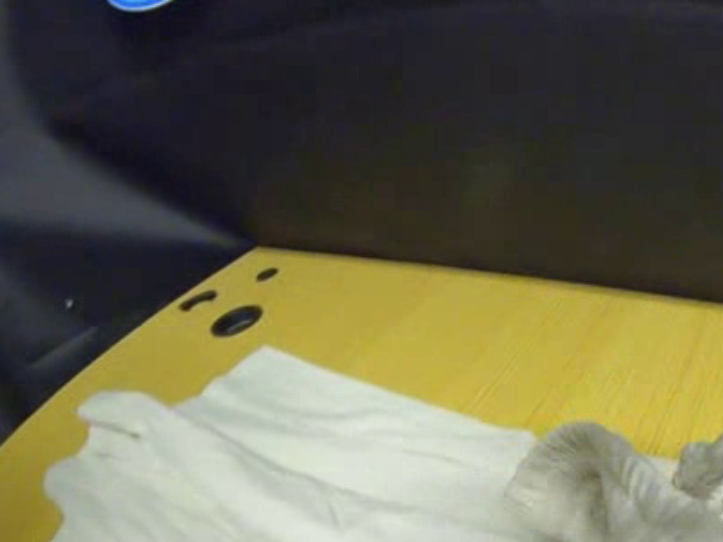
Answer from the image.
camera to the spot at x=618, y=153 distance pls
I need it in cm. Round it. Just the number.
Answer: 38
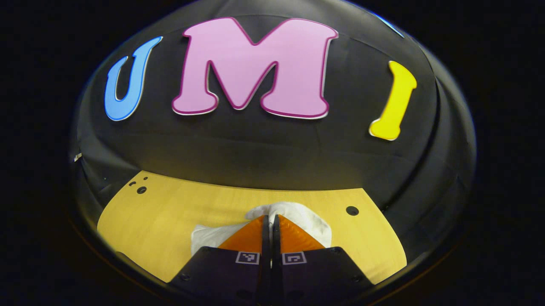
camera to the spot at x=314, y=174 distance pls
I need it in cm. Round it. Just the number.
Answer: 42
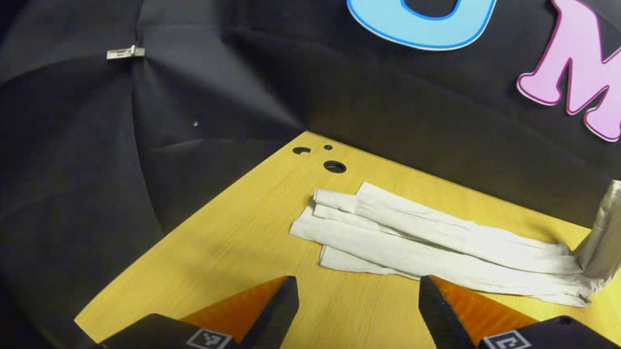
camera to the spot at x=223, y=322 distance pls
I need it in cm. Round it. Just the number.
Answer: 10
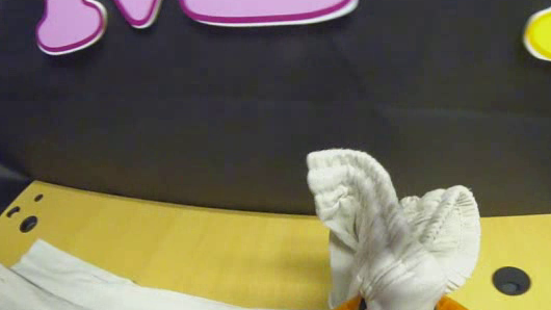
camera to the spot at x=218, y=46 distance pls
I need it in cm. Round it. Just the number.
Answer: 37
